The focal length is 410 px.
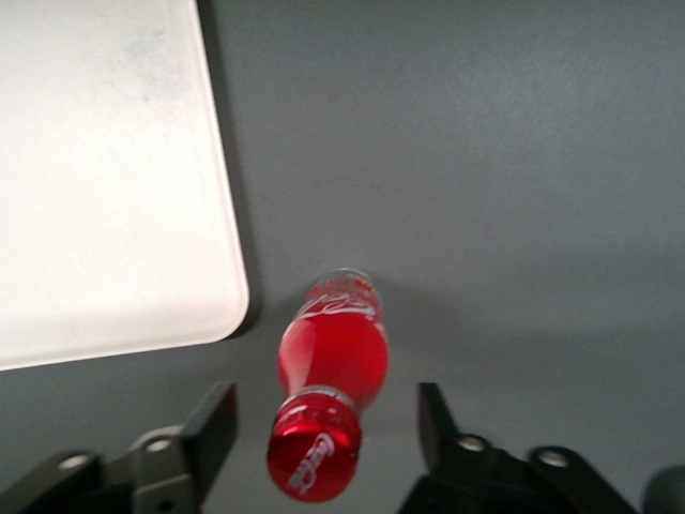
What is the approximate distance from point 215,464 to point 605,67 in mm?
321

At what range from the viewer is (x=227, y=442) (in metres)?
0.136

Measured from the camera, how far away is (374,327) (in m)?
0.192

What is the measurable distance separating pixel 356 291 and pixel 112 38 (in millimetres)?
237

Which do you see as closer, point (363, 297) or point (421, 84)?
point (363, 297)

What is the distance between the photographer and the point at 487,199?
28.5 centimetres

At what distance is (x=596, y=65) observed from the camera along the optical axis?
272mm

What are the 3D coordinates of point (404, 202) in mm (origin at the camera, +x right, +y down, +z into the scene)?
(39, -38, 286)

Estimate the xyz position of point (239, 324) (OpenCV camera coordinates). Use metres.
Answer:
(-0.077, 0.048, 0.294)

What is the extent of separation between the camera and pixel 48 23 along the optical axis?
0.901 ft

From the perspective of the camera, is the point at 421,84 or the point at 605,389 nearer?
the point at 421,84

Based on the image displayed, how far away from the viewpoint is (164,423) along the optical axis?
31.0 centimetres

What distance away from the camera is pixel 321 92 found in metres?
0.278

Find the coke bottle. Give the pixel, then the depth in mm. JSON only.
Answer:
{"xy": [326, 365], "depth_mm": 155}

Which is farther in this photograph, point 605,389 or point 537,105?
point 605,389

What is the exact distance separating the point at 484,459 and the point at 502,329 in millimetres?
217

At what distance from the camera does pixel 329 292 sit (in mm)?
232

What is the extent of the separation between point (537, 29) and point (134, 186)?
0.294m
